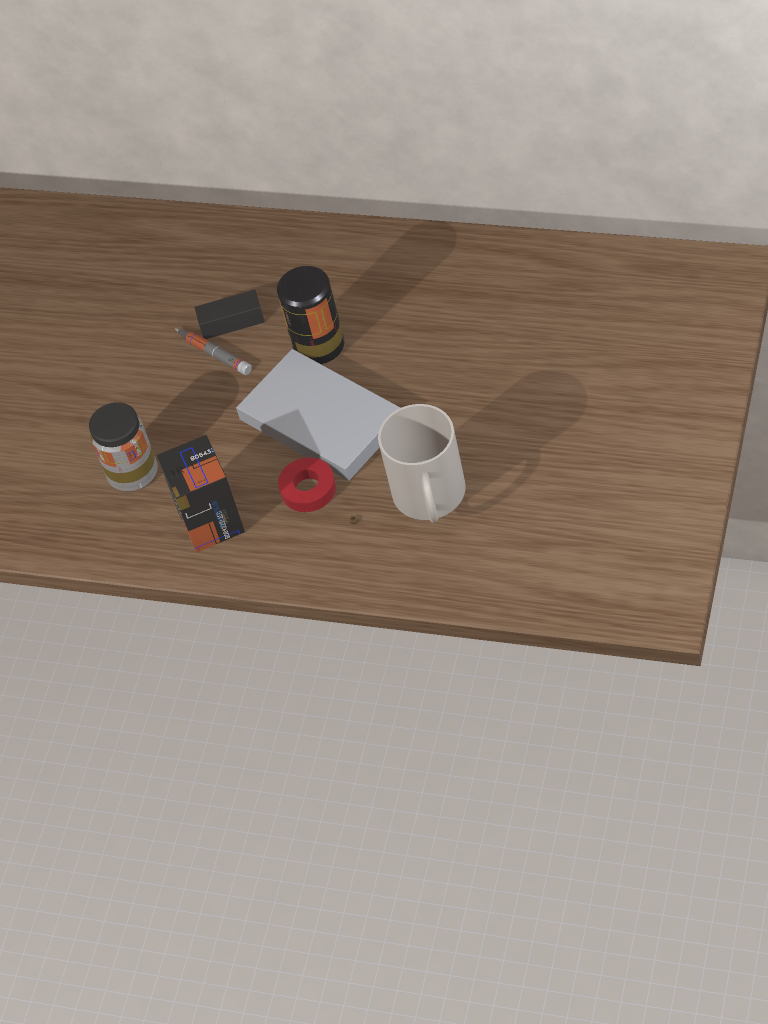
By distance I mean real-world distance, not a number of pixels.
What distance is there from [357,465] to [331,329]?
0.188 meters

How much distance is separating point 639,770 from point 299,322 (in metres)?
0.978

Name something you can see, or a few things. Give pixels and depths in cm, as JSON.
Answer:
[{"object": "box", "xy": [317, 413], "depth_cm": 303.0}, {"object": "jar", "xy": [122, 446], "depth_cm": 296.4}]

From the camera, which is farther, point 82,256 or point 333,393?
point 82,256

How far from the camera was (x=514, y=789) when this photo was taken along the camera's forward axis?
364.1 cm

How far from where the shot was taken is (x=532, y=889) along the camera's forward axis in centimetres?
354.2

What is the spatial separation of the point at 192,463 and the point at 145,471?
13.1 centimetres

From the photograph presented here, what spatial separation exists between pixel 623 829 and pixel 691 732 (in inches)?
7.42

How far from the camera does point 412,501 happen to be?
2918 mm

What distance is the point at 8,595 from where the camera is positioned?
3987mm

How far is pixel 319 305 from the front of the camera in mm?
3020

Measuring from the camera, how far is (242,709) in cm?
379.4

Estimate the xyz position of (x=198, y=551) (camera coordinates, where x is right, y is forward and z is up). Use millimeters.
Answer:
(-224, 2966, -48)

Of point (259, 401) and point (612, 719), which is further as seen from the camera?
point (612, 719)

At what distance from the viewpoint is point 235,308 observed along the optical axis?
314.3 centimetres

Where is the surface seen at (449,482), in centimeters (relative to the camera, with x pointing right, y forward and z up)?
(7.7, 290.5, 3.5)

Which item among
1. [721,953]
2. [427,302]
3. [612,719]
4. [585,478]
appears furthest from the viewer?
[612,719]

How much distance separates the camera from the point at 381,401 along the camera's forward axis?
3.026 meters
